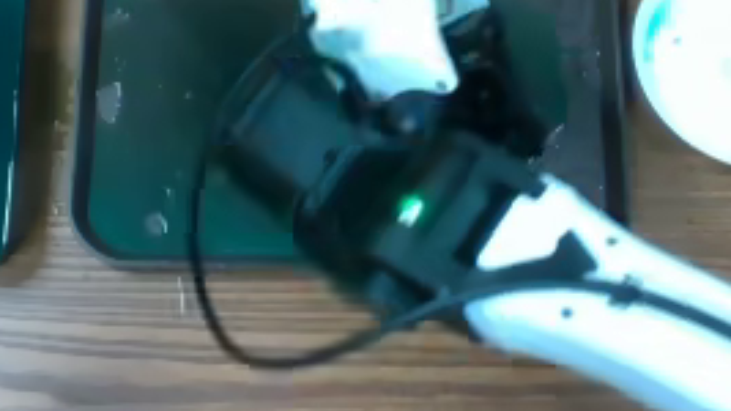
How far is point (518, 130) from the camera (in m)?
0.65
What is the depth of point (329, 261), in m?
0.61
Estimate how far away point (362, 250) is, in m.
0.53
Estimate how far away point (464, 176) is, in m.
0.53
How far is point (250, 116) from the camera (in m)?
0.57
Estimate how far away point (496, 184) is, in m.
0.52
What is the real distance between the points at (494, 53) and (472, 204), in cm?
14.0
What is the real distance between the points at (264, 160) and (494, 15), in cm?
21.2
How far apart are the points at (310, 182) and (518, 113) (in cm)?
13.3
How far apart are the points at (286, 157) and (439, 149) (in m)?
0.07
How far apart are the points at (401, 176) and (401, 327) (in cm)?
6.5
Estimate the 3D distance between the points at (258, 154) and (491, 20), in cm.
20.8
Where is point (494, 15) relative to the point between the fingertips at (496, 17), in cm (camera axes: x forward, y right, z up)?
-1.3, -0.4, 0.1
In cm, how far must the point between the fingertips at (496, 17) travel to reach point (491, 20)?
2.1
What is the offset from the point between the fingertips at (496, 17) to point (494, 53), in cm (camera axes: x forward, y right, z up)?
-9.9, -1.8, -2.6
